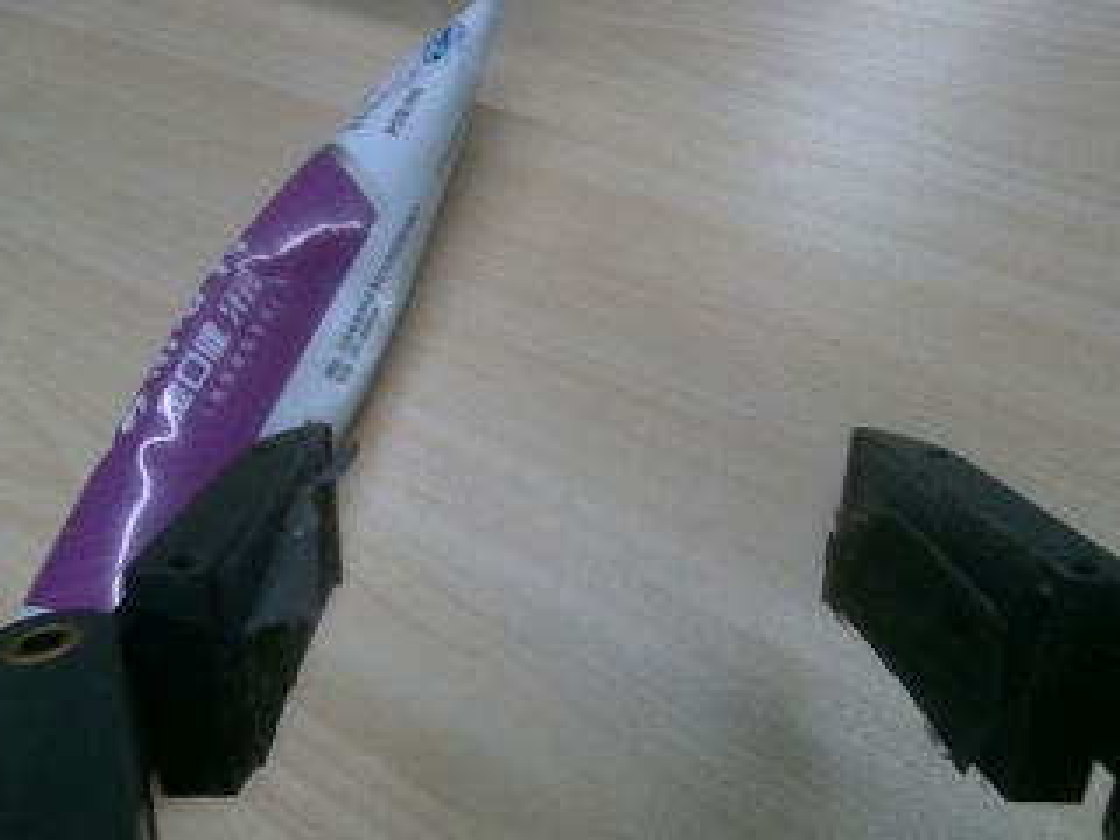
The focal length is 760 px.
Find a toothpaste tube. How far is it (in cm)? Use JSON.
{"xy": [267, 362], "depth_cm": 14.2}
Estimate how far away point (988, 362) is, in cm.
15.7
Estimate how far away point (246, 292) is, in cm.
14.7
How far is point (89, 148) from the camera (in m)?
0.226
